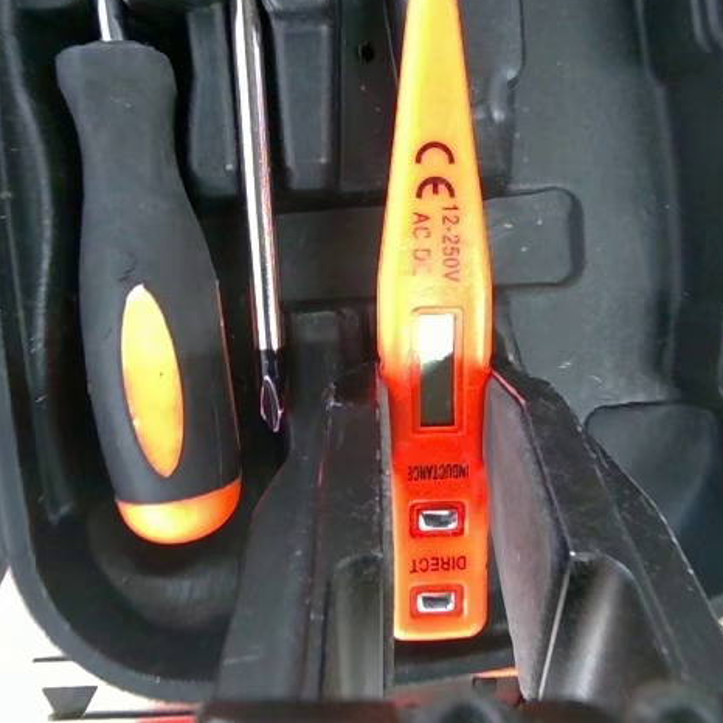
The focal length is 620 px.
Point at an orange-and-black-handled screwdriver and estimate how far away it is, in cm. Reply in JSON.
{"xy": [151, 303], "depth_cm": 10.0}
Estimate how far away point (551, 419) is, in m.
0.08
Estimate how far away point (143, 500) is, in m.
0.10
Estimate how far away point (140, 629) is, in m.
0.11
